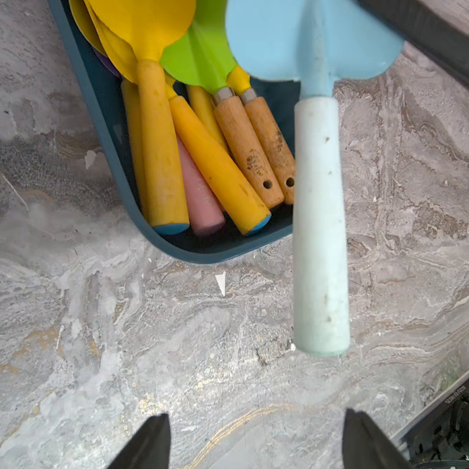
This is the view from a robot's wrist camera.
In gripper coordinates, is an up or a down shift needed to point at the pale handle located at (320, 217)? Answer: up
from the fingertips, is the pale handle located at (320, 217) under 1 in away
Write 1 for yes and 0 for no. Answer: 0
